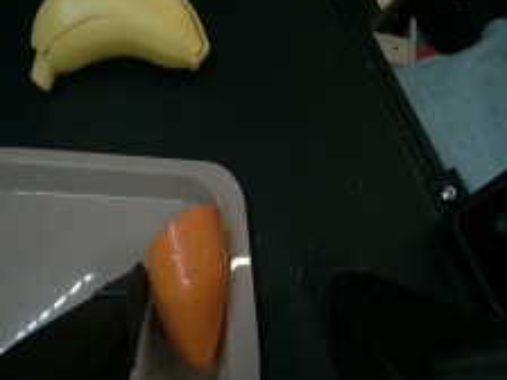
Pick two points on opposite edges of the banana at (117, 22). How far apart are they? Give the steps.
Actual size ≈ 8.8 cm
Edges: (33, 35), (194, 11)
Size in pixels = √((194 − 33)² + (35 − 11)²) = 163 px
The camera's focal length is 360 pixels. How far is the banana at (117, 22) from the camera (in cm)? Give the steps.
Depth = focal length × actual size / size in pixels = 360 × 8.8 / 163 = 19.4 cm
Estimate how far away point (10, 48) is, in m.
0.213
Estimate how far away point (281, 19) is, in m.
0.228
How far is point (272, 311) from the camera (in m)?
0.176
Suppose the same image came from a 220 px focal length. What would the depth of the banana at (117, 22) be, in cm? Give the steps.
Depth = focal length × actual size / size in pixels = 220 × 8.8 / 163 = 11.9 cm
